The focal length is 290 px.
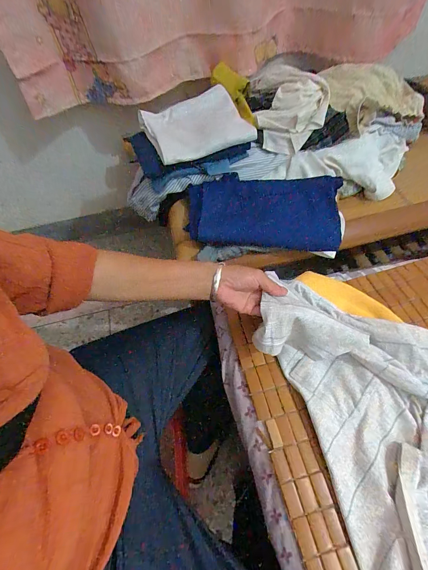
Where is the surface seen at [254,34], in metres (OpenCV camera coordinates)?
(0.119, -0.737, 0.842)

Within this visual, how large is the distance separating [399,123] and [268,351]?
0.76m

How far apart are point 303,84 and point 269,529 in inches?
33.79

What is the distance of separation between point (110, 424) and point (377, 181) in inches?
30.30

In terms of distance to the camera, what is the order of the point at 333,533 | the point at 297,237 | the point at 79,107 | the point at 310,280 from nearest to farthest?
1. the point at 333,533
2. the point at 310,280
3. the point at 297,237
4. the point at 79,107

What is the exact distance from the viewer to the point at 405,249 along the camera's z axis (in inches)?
37.65

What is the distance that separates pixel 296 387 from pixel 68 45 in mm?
900

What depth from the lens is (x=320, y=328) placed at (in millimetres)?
433

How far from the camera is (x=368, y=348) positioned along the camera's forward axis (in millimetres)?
460

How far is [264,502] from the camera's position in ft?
1.35

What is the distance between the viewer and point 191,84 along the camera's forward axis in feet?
2.99

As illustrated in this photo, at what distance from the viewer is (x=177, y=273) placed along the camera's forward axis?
40.8 cm

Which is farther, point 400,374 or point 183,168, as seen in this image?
point 183,168

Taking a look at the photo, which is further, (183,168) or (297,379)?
(183,168)

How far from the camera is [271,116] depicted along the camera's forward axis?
0.70 meters

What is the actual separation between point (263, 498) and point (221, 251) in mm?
432

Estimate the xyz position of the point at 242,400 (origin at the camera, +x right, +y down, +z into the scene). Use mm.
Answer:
(46, 189, 468)

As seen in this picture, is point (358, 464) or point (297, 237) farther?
point (297, 237)

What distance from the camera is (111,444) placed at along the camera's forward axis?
1.068 feet

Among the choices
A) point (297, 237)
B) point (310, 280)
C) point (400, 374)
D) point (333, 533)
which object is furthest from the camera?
point (297, 237)

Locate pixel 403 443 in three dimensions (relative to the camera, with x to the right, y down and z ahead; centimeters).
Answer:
(27.4, 22.9, 41.5)

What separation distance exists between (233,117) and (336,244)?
1.268 ft

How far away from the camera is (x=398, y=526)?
366 mm
